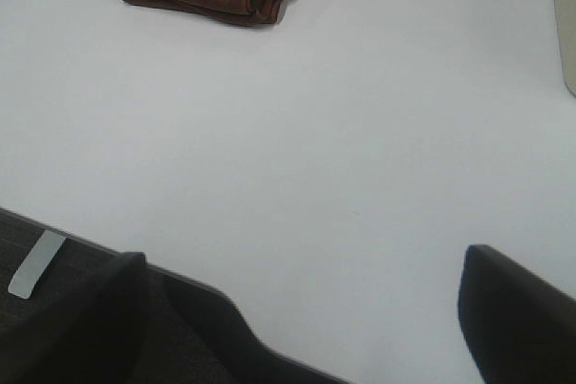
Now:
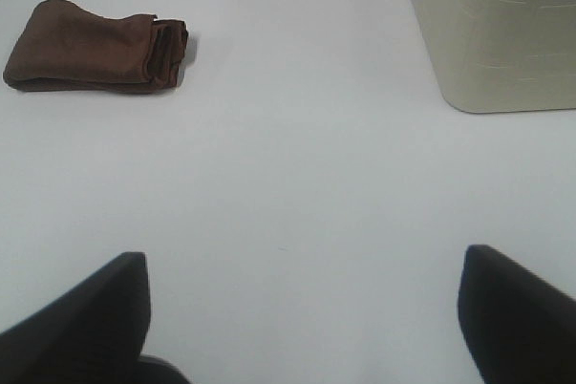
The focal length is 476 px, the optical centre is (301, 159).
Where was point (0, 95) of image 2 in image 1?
[108, 5]
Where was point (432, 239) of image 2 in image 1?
[518, 237]
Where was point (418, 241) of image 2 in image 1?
[503, 236]
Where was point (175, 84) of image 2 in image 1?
[275, 20]
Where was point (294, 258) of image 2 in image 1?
[366, 225]
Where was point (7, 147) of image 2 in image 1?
[108, 58]
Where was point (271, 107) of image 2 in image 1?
[370, 62]
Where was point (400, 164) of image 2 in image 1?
[499, 150]
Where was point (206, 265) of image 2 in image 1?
[277, 213]
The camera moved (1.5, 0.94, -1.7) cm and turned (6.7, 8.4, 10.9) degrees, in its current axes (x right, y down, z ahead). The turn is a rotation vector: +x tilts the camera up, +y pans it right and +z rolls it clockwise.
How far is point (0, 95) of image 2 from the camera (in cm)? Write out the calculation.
Match in image 1: (108, 5)
Lens distortion: small
With the camera's turn undone = (108, 5) rotated by (-6.7, -8.4, -10.9) degrees = (5, 102)
Shift in y = 102 - 95 = 7 px, too small to triangulate
Depth by eye: about 50.5 cm
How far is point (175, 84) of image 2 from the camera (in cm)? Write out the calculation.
Match in image 1: (275, 20)
Lens distortion: small
With the camera's turn undone = (275, 20) rotated by (-6.7, -8.4, -10.9) degrees = (185, 90)
Shift in x = 185 - 175 = 10 px
Pixels from centre = 185 - 301 = -116 px
Depth = (focal length * move right - pixels from centre * move ahead) / shift = (476 * 1.5 - (-116) * (-1.7)) / 10 = (714 - 197.2) / 10 = 516.8 / 10 = 51.7 cm
